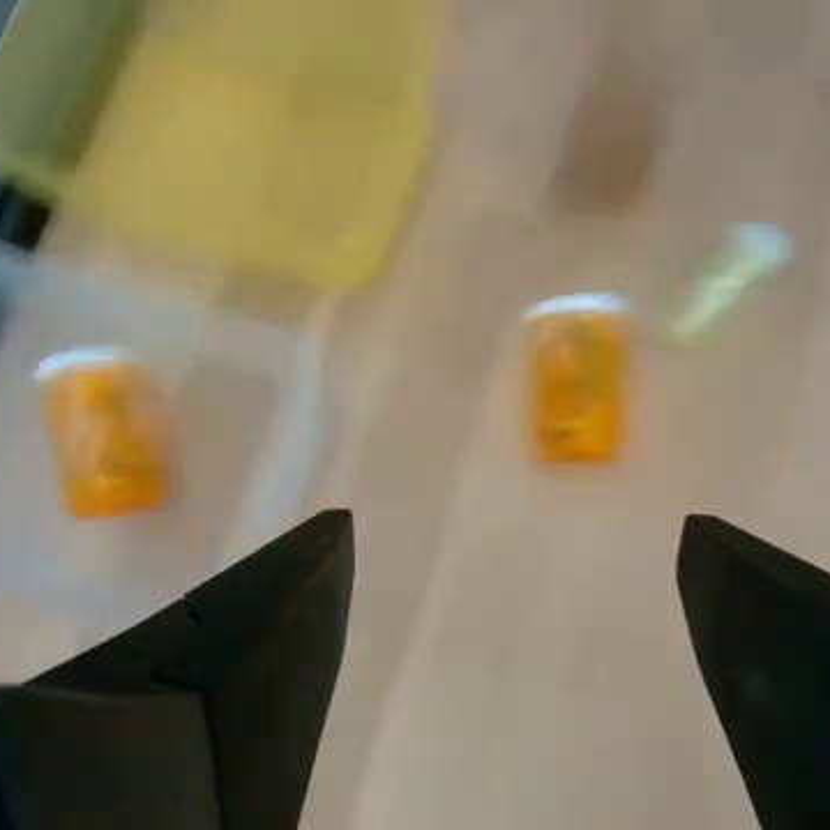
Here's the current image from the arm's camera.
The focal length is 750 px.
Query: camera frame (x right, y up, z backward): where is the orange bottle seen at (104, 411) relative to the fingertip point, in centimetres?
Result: (-15.7, 2.4, -20.5)
